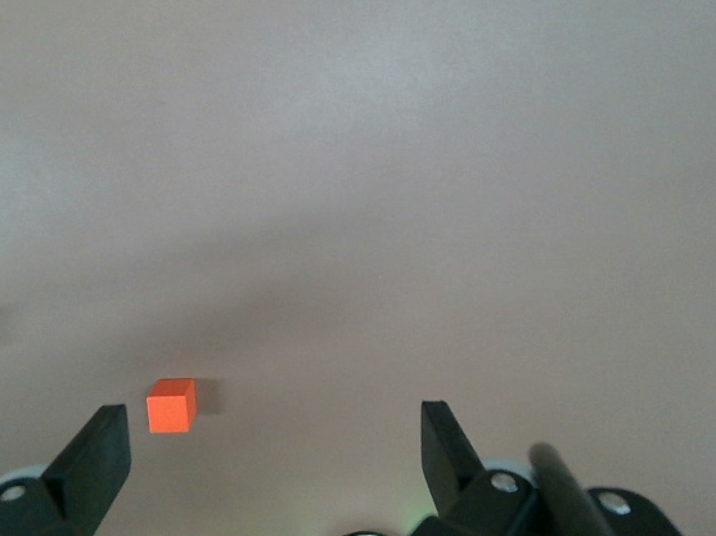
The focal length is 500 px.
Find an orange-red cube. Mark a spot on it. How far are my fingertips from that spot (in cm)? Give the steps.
Where the fingertips would meet: pixel (275, 410), depth ≈ 16.4 cm
Orange-red cube: pixel (171, 400), depth ≈ 61.4 cm
Forward = object depth - fingertip depth = 61.4 - 16.4 = 45.0 cm
Right of the fingertips ≈ -15.8 cm
Down from the fingertips ≈ 15.2 cm
Distance = √(forward² + right² + down²) = √(45.0² + (-15.8)² + 15.2²) = 50.1 cm
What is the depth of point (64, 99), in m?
0.600
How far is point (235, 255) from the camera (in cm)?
63.2
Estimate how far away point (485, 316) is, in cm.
64.2
